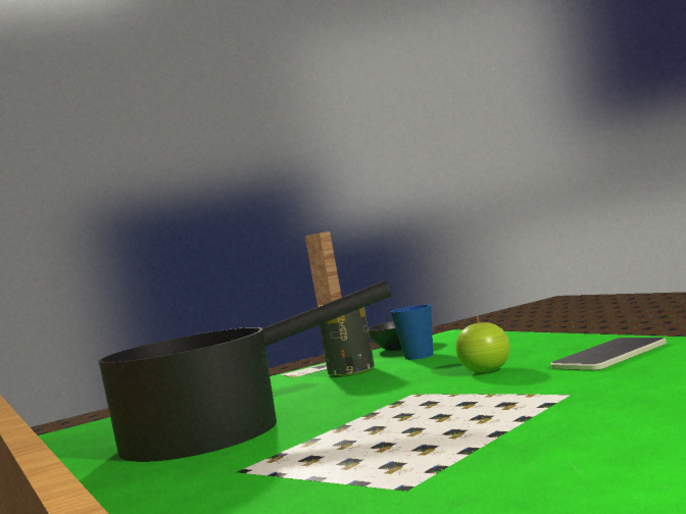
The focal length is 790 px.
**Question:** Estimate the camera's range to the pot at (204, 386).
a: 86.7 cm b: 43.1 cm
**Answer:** a

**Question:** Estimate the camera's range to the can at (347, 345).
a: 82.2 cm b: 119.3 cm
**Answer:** b

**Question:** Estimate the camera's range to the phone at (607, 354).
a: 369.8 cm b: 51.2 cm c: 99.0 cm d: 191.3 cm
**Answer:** c

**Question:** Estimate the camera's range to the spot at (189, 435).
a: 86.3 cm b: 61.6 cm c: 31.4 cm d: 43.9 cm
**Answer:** a

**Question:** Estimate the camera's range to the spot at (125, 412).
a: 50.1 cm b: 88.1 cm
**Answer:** b

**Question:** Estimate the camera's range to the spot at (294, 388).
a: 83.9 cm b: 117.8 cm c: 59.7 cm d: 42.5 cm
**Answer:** b

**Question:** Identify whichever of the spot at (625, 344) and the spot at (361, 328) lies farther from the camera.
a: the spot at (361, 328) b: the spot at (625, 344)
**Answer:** a

